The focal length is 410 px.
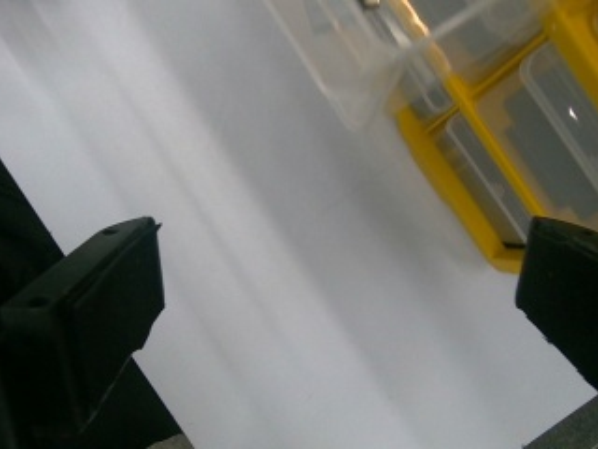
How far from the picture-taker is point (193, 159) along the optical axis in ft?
1.221

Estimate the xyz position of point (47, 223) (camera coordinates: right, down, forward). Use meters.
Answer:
(-0.226, -0.001, 0.368)

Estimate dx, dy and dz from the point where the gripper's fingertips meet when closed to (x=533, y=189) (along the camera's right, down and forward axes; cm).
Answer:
(13.5, -2.8, 13.6)

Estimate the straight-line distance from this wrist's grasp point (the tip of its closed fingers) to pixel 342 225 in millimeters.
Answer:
262

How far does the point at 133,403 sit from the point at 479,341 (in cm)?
35.2

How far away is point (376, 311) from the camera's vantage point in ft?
1.214

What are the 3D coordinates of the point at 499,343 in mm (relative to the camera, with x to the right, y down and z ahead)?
(185, 109, 369)

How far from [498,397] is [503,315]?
0.076 meters

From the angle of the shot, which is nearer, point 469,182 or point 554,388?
point 469,182

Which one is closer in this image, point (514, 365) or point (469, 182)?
point (469, 182)

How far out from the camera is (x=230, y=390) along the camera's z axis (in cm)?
36.7

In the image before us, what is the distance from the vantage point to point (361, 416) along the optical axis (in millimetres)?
368

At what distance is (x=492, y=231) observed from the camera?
34.4 centimetres

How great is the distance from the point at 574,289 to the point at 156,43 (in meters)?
0.392

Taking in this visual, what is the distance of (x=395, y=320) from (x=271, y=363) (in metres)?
0.119

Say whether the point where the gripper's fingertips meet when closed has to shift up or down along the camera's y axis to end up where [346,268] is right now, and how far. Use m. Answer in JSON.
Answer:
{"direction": "down", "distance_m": 0.034}

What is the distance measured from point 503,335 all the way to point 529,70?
0.858 ft

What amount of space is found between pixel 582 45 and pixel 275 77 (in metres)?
0.261

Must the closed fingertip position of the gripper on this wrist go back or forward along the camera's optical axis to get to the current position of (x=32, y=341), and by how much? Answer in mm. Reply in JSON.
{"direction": "back", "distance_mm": 53}

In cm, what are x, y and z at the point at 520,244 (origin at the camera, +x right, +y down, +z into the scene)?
(17.3, 1.5, 31.3)

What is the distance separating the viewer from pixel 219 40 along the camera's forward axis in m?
0.375

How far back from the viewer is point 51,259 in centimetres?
43.8

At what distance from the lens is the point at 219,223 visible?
0.371m

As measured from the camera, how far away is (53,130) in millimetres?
371

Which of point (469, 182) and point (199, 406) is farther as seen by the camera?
point (199, 406)
